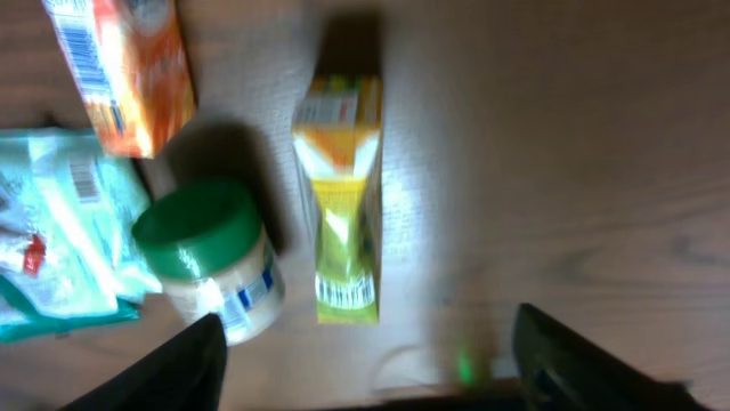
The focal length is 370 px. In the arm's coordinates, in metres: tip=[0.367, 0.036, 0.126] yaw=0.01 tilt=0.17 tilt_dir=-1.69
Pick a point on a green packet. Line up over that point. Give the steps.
Green packet: pixel (338, 125)
Going straight down, the gripper lands at: (366, 183)
Gap right in the image ≈ -0.012 m
Gap up in the image ≈ 0.024 m
Image right, in the arm's axes = (cos(yaw), sin(yaw)) = (cos(0.01), sin(0.01)) = (1.000, 0.010)
Image up, in the arm's axes = (-sin(yaw), cos(yaw)) = (-0.010, 1.000)
Move = gap right · image right + gap up · image up = -0.012 · (1.000, 0.010) + 0.024 · (-0.010, 1.000) = (-0.012, 0.024) m
Goal = tip + move = (0.367, 0.036) + (-0.012, 0.024) = (0.355, 0.060) m
Length of the move = √((-0.012)² + 0.024²) = 0.027 m
Already lined up (within 0.02 m)? 0.027 ≥ 0.02, so no
